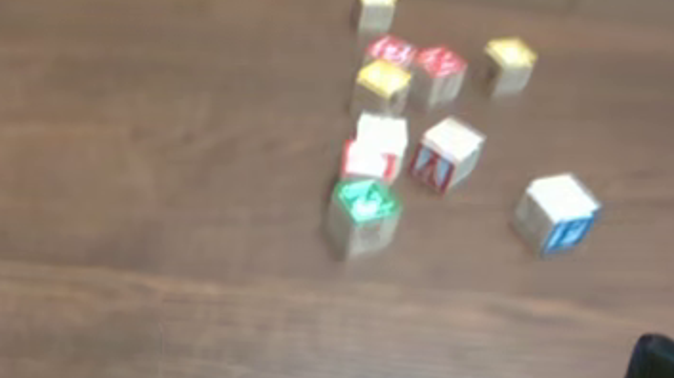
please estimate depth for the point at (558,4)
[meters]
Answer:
0.650 m
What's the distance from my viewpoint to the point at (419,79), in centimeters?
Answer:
47.8 cm
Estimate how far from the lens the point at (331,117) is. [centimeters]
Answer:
45.7 cm
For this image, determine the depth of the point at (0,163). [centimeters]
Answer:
36.9 cm
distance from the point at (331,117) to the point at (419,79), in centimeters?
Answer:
7.7 cm
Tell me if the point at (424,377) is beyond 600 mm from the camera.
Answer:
No
